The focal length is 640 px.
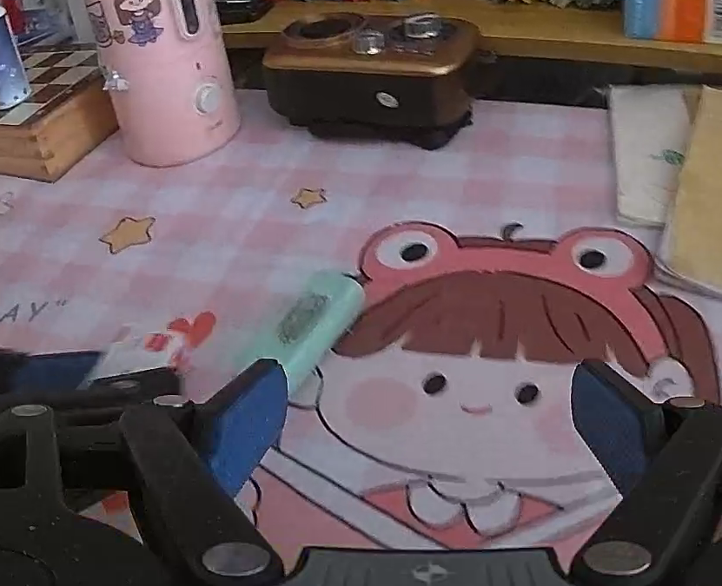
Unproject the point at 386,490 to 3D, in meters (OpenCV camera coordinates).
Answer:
(0.008, 0.070, 0.222)

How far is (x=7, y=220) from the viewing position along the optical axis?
1.288ft

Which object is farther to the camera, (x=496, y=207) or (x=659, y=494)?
(x=496, y=207)

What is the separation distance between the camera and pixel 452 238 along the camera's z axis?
318 millimetres

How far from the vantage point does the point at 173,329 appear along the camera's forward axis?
0.30 metres

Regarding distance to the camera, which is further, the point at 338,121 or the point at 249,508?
the point at 338,121

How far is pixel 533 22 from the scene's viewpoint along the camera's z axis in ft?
1.38

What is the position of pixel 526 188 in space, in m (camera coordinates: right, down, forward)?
(0.089, -0.056, 0.339)

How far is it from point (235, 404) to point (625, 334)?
0.638 ft

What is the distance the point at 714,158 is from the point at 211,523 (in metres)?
0.34

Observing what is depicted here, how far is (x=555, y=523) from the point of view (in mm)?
201

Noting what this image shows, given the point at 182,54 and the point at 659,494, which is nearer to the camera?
the point at 659,494

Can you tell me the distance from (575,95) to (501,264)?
0.18 metres

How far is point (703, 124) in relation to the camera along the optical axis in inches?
13.07

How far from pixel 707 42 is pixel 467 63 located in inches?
6.71

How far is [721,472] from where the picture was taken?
7.0 centimetres

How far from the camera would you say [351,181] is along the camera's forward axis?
366 mm
